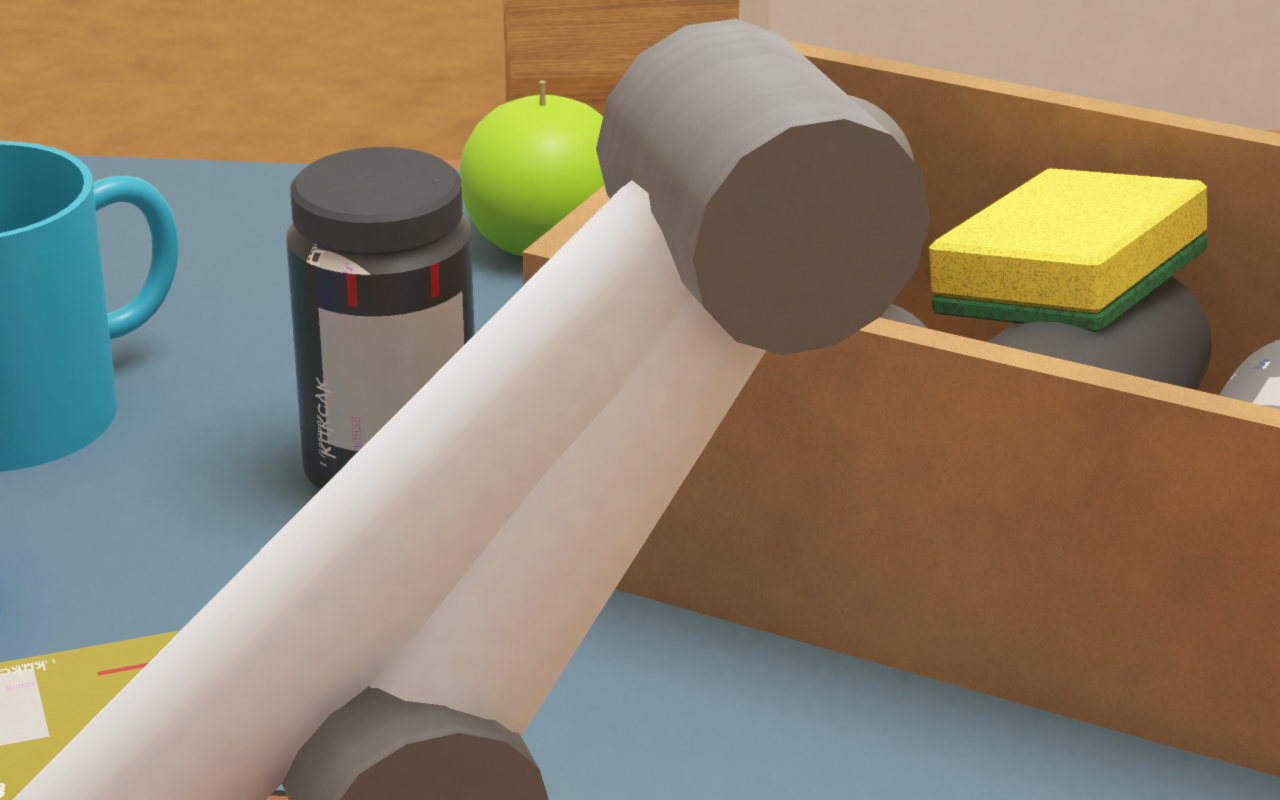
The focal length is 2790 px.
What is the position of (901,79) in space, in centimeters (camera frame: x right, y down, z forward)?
(9.6, -11.8, 102.4)

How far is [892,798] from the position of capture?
84.4cm

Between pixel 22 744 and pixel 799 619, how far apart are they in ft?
0.89

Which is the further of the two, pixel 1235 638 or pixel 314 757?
pixel 1235 638

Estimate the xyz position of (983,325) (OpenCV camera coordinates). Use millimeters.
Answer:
(130, -28, 1056)

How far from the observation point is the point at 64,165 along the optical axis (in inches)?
40.48

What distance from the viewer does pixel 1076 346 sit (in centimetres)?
88.5

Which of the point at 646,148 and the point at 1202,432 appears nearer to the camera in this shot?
the point at 646,148

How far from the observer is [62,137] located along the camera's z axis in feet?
10.75

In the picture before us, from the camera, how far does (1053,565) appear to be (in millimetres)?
857

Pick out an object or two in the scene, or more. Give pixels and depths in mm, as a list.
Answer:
- mug (64,300): 996 mm

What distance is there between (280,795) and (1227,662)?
290 millimetres

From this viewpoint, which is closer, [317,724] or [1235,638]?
[317,724]

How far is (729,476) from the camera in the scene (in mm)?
900

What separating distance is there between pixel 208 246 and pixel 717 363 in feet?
1.99

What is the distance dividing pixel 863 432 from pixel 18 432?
32.5 centimetres

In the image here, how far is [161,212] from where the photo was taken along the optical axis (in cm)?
105.1

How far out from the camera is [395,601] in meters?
0.61
